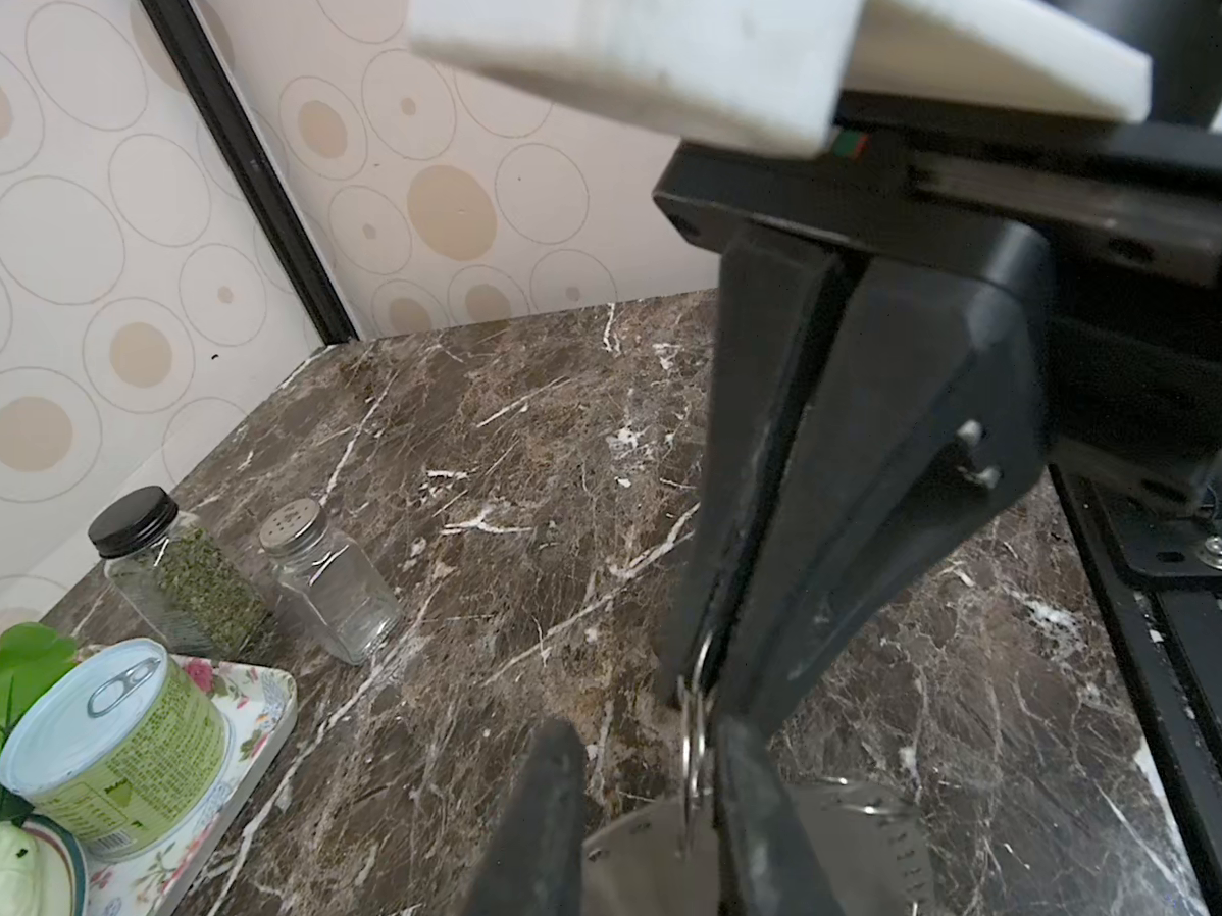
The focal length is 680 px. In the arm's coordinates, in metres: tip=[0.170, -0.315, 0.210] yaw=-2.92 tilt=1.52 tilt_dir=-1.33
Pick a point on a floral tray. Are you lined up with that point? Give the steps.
Floral tray: at (138, 885)
Going straight down, the gripper lands: below the picture
Offset right in the picture ≈ -0.297 m
Offset up in the picture ≈ 0.112 m
Picture right, in the arm's axes = (cos(yaw), sin(yaw)) = (cos(-2.92), sin(-2.92)) = (-0.976, -0.220)
Picture up, in the arm's axes = (-sin(yaw), cos(yaw)) = (0.220, -0.976)
Move = offset right × picture right + offset up × picture up = -0.297 × (-0.976, -0.220) + 0.112 × (0.220, -0.976) = (0.315, -0.044) m
Target = tip + move = (0.170, -0.315) + (0.315, -0.044) = (0.485, -0.359) m
Length of the move = √(0.315² + (-0.044)²) = 0.318 m
Lined up (within 0.02 m)? 0.318 ≥ 0.02, so no
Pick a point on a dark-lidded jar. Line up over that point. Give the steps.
Dark-lidded jar: at (165, 562)
Going straight down, the gripper lands: below the picture
Offset right in the picture ≈ -0.313 m
Offset up in the picture ≈ 0.237 m
Picture right, in the arm's axes = (cos(yaw), sin(yaw)) = (cos(-2.92), sin(-2.92)) = (-0.976, -0.220)
Picture up, in the arm's axes = (-sin(yaw), cos(yaw)) = (0.220, -0.976)
Move = offset right × picture right + offset up × picture up = -0.313 × (-0.976, -0.220) + 0.237 × (0.220, -0.976) = (0.358, -0.162) m
Target = tip + move = (0.170, -0.315) + (0.358, -0.162) = (0.528, -0.477) m
Length of the move = √(0.358² + (-0.162)²) = 0.393 m
Lined up to begin with (within 0.02 m)? 0.393 ≥ 0.02, so no
